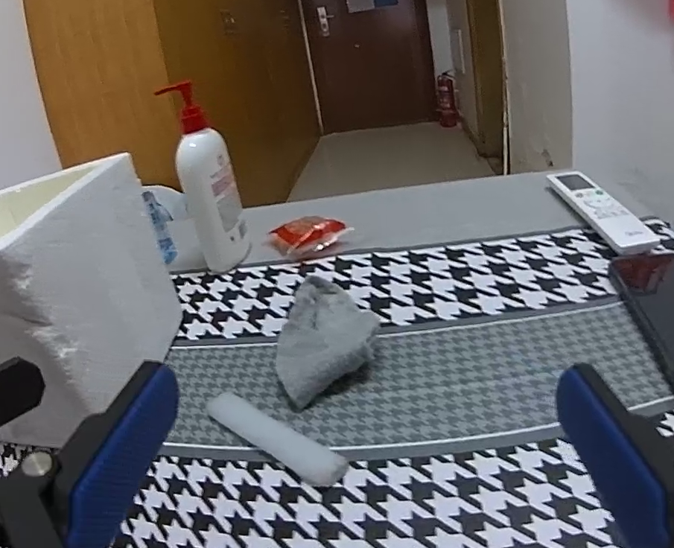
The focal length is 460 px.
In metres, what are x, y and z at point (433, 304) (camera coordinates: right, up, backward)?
(0.078, -0.025, -0.362)

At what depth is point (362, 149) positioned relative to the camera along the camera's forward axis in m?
3.335

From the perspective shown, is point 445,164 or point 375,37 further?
point 375,37

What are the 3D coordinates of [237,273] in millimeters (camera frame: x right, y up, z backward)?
(-104, 0, -468)

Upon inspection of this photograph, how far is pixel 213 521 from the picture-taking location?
0.738 ft

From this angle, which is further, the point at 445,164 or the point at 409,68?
the point at 409,68

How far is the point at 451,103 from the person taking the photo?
3.412m

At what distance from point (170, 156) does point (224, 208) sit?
1194 millimetres

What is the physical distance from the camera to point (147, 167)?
1.524 meters

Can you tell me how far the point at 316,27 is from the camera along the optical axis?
3.398 m

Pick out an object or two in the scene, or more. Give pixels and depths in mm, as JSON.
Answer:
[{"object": "red packet", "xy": [310, 234], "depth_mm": 458}, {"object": "crumpled grey cloth", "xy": [322, 342], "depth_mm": 315}, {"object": "white foam box", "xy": [53, 279], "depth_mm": 232}, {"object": "white remote", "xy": [601, 208], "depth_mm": 403}, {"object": "white foam roll", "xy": [277, 439], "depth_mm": 261}, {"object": "pump bottle", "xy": [210, 193], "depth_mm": 432}]

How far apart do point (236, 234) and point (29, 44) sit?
61.73 inches

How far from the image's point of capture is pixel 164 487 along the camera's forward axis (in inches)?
9.80

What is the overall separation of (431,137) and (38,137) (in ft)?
9.000

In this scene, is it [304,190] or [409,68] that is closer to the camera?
[304,190]

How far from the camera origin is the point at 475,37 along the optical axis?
2360 mm

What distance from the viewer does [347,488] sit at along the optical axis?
9.20 inches

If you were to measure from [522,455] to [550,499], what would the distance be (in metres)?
0.033
